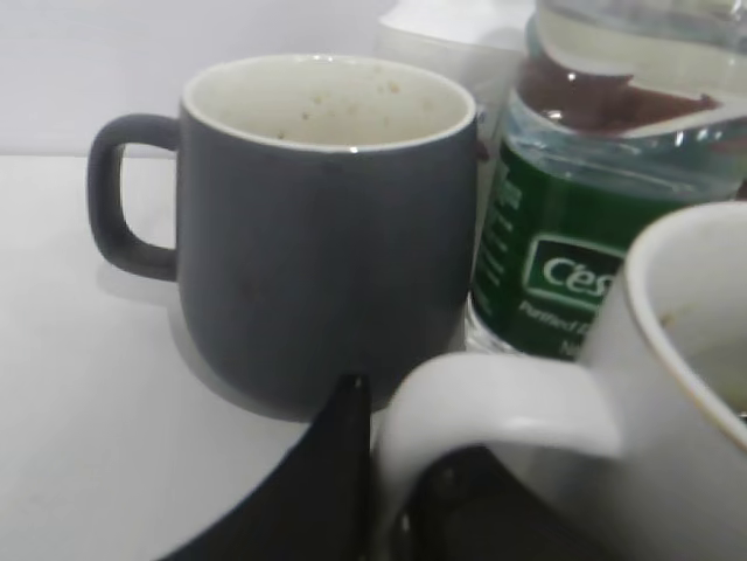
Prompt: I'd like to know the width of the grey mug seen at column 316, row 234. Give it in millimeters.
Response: Approx. 121 millimeters.

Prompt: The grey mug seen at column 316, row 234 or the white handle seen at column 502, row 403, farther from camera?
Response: The grey mug.

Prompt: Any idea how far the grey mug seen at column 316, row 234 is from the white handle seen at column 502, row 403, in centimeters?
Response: Approx. 6.6 centimeters.

